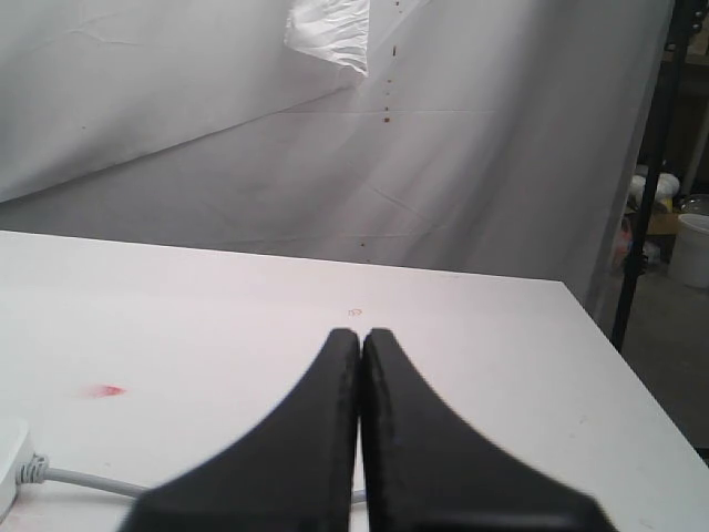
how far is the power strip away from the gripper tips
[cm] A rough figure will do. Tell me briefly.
The power strip is located 31 centimetres from the end effector's fingertips.
